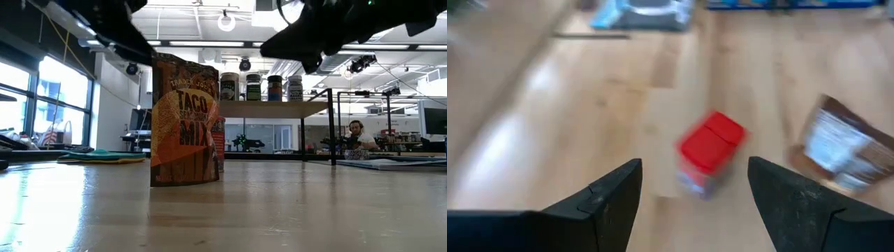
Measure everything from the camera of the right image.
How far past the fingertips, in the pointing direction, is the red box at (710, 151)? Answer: Something like 9.8 cm.
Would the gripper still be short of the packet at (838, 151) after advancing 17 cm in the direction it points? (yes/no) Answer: no
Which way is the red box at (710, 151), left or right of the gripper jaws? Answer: It's right for the red box at (710, 151).
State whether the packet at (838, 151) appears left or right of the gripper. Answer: Right, I think.
